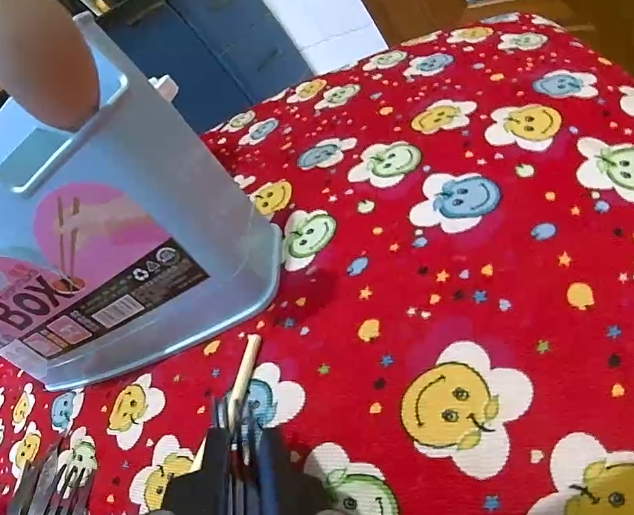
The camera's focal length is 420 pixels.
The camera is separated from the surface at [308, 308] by 16.7 centimetres.
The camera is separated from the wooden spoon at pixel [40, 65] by 9.1 centimetres.
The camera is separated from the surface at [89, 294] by 16.3 centimetres.
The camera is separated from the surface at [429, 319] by 13.5 centimetres.
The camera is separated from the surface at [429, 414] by 11.1 centimetres.
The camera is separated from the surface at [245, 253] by 17.5 centimetres.
